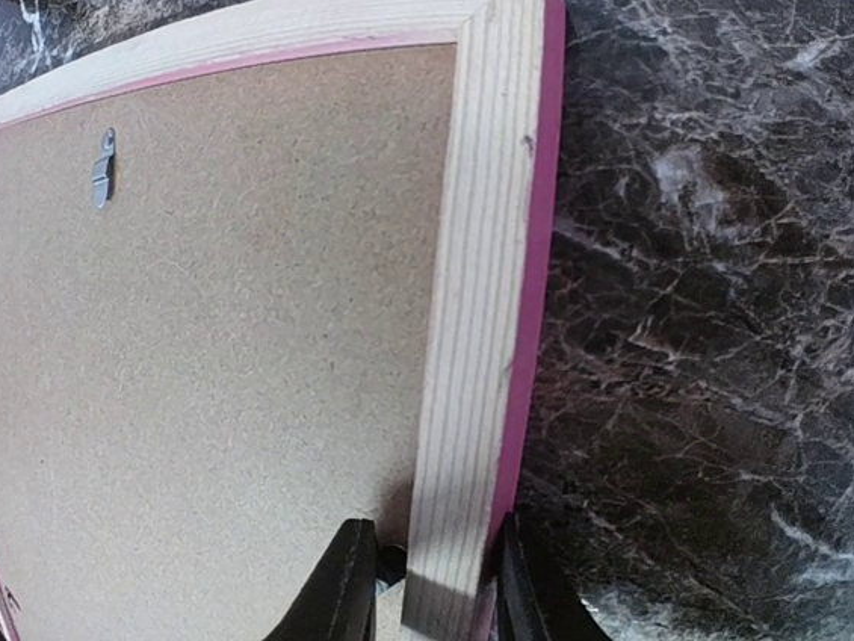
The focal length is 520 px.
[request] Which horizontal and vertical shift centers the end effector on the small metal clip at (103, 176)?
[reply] 4.2 inches to the left and 2.2 inches up.
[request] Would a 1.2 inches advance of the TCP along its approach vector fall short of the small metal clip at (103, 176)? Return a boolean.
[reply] True
